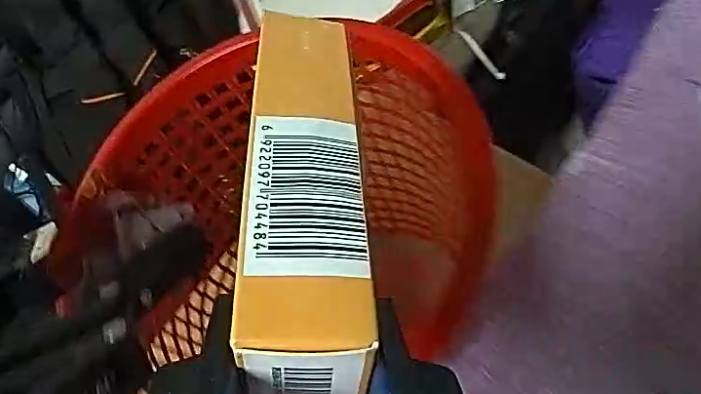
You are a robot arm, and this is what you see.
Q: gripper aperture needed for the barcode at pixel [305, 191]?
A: Around 22 mm
